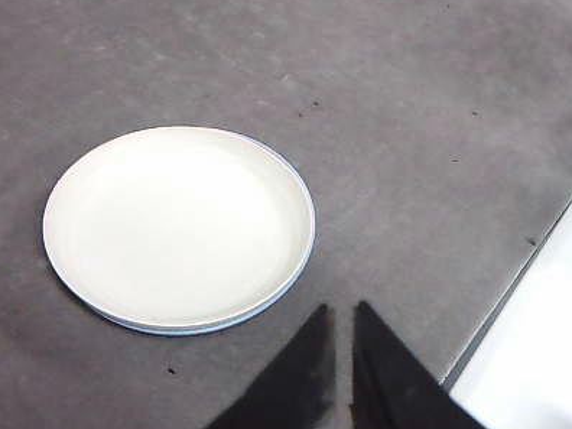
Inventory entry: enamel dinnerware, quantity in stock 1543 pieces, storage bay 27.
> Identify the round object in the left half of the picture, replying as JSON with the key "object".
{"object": "plate"}
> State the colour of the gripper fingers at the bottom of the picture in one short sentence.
The gripper fingers are black.
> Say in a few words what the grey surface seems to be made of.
Possibly concrete or stone
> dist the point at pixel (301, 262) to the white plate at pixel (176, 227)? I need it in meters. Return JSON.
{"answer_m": 0.108}
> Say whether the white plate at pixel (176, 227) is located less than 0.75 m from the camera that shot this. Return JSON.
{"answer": true}
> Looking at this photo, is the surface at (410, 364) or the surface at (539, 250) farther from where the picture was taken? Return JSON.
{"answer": "surface at (539, 250)"}
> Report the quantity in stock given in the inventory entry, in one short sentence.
The quantity in stock is 1543 pieces.
